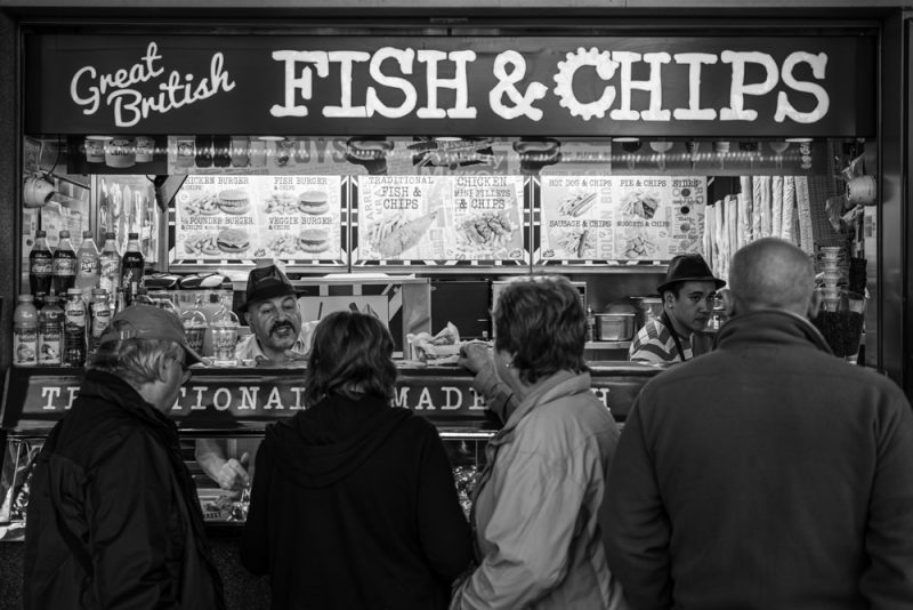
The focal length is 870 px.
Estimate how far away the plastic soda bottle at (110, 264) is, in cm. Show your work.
Endpoints: (113, 232), (111, 297)
Physical size: about 35.4 cm
Size in pixels = sqrt((113 - 111)^2 + (297 - 232)^2) = 65 px
Depth = focal length * physical size / size in pixels = 870 * 35.4 / 65 = 473.8 cm
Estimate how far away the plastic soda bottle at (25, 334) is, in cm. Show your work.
Endpoints: (25, 294), (25, 365)
Physical size: about 34.9 cm
Size in pixels = 365 - 294 = 71 px
Depth = focal length * physical size / size in pixels = 870 * 34.9 / 71 = 427.6 cm
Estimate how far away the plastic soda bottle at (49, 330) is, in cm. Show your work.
Endpoints: (51, 295), (50, 365)
Physical size: about 35.0 cm
Size in pixels = sqrt((51 - 50)^2 + (365 - 295)^2) = 70 px
Depth = focal length * physical size / size in pixels = 870 * 35.0 / 70 = 435.0 cm
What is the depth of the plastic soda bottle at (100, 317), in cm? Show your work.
Endpoints: (95, 289), (94, 351)
Physical size: about 31.9 cm
Size in pixels = sqrt((95 - 94)^2 + (351 - 289)^2) = 62 px
Depth = focal length * physical size / size in pixels = 870 * 31.9 / 62 = 447.6 cm
